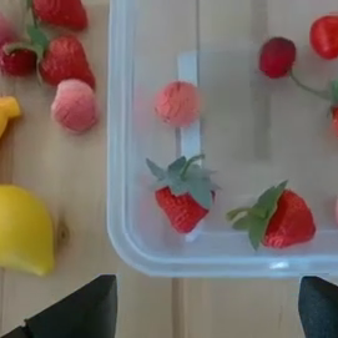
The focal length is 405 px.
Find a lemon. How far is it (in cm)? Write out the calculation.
Pixel: (10, 227)
Edge pixels: (8, 267), (16, 186)
Size in pixels = sqrt((16 - 8)**2 + (267 - 186)**2) = 81 px
Physical size ~ 4.5 cm
Distance = focal length * physical size / size in pixels = 405 * 4.5 / 81 = 22.5 cm
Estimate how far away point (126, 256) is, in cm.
17.6
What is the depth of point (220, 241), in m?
0.240
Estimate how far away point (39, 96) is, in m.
0.263
